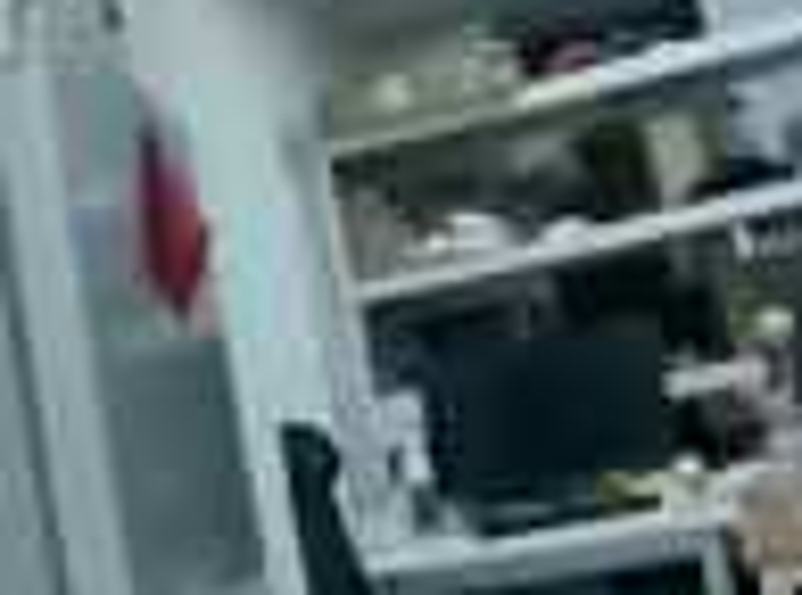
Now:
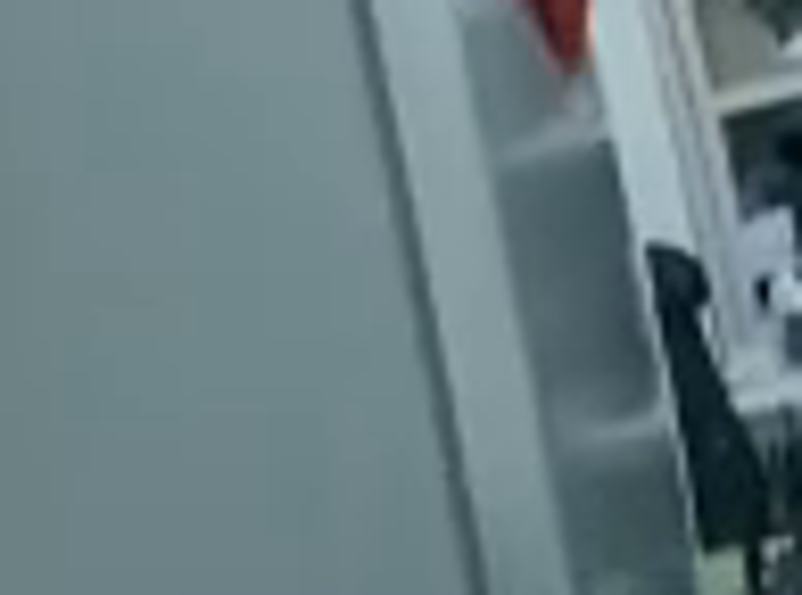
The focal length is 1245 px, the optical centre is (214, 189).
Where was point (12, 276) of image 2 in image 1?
out of view
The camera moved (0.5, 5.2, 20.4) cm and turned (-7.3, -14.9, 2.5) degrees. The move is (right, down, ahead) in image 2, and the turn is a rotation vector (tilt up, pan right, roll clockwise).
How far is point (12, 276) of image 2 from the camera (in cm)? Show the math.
In image 1: out of view, so can't triangulate
Depth by eye ≈ 81.0 cm
